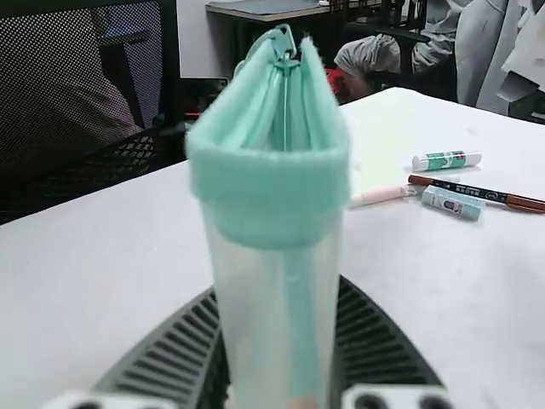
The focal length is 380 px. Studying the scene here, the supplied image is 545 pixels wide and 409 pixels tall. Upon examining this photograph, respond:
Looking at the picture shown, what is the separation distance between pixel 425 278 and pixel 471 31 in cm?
98.6

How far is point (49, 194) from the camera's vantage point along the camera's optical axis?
601 mm

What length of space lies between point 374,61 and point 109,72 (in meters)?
0.92

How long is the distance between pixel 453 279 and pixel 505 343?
60 millimetres

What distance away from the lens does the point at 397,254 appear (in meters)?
0.33

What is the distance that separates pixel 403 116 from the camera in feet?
1.75

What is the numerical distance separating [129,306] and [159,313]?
1.15 inches

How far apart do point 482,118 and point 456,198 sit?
0.20 meters

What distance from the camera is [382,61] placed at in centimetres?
125.8

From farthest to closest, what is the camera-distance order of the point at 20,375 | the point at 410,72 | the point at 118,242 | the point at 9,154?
the point at 410,72, the point at 9,154, the point at 118,242, the point at 20,375

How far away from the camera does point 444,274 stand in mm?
303

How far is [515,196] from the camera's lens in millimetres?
356

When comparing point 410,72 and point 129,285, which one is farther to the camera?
point 410,72

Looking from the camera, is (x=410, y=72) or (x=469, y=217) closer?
(x=469, y=217)

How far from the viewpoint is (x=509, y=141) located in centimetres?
44.8

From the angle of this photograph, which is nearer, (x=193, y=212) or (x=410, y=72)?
(x=193, y=212)

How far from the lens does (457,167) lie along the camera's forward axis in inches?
16.54

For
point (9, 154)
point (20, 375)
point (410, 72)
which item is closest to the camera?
point (20, 375)

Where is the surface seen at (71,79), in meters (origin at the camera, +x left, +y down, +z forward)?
(0.307, -0.193, 0.585)

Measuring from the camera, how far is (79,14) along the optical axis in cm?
55.7

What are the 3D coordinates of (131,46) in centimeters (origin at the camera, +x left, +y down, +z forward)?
(23.1, -26.1, 62.6)

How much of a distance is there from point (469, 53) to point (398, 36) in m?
0.21

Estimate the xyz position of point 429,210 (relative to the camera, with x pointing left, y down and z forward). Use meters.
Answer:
(-0.148, 0.003, 0.367)
